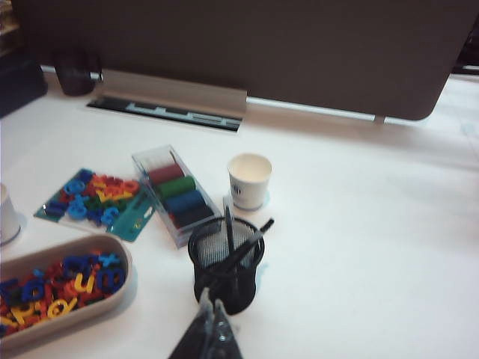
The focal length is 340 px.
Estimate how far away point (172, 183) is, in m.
0.57
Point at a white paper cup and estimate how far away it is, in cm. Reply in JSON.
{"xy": [248, 180], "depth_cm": 54.3}
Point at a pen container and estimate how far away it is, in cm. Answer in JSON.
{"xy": [225, 264], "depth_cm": 42.2}
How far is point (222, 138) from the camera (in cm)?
74.1
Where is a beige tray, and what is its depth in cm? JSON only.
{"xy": [112, 292], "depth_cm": 43.4}
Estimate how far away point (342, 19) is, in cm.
67.6
